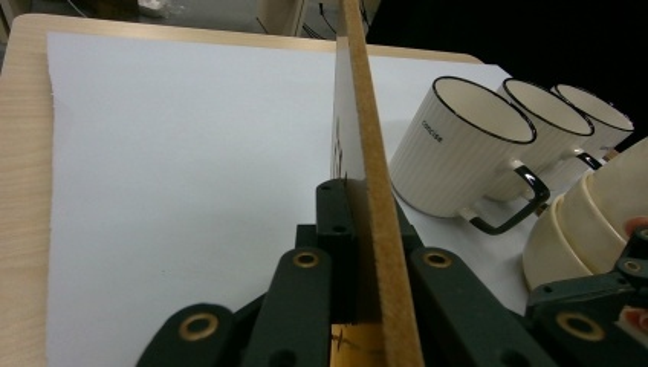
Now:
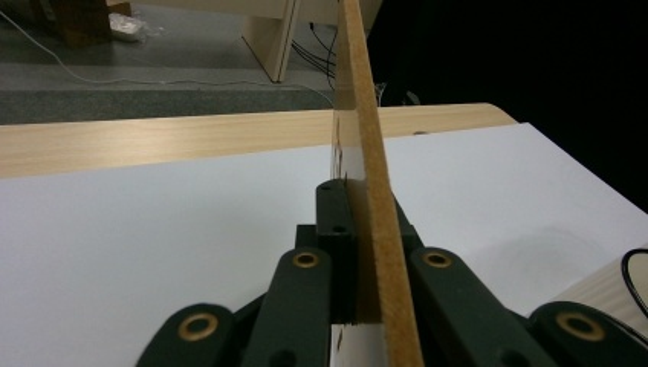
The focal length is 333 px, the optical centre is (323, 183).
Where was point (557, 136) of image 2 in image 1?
hidden
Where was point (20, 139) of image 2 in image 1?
[140, 30]
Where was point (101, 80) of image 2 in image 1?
hidden
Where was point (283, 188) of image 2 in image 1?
[309, 69]
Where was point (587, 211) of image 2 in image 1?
hidden
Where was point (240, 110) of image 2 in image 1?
hidden
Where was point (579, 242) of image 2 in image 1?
hidden
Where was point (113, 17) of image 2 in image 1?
out of view
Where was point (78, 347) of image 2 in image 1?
[205, 110]
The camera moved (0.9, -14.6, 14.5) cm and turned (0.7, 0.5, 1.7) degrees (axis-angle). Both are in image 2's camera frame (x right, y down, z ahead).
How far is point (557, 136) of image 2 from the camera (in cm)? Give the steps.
Match in image 1: hidden, so can't triangulate
Estimated depth ≈ 102.7 cm
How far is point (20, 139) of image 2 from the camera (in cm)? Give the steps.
Match in image 1: (140, 30)
Lens distortion: small
With the camera's turn undone = (140, 30) rotated by (-0.7, -0.5, -1.7) degrees = (133, 40)
Parallax in x = 133 − 20 = 113 px
Pixels from centre = 133 − 323 = -190 px
Depth = (focal length × move right − pixels from centre × move ahead) / parallax = (333 × 0.9 − (-190) × 14.5) / 113 = (299.7 − (-2755)) / 113 = 3054.7 / 113 = 27.0 cm
